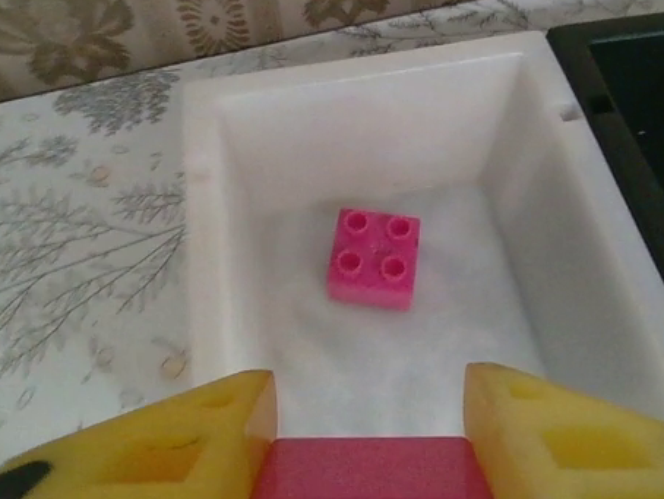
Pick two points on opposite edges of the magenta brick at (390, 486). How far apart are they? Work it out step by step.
Actual span ≈ 3.0 cm
Endpoints: (258, 486), (486, 486)
Apparent span = 486 - 258 = 228 px
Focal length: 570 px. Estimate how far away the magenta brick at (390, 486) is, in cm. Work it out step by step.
Depth = focal length · actual span / apparent span = 570 · 3.0 / 228 = 7.5 cm
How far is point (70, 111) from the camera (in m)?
0.273
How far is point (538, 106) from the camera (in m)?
0.182
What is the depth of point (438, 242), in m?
0.236
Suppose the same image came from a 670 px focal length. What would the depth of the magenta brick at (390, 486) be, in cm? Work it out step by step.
Depth = focal length · actual span / apparent span = 670 · 3.0 / 228 = 8.8 cm
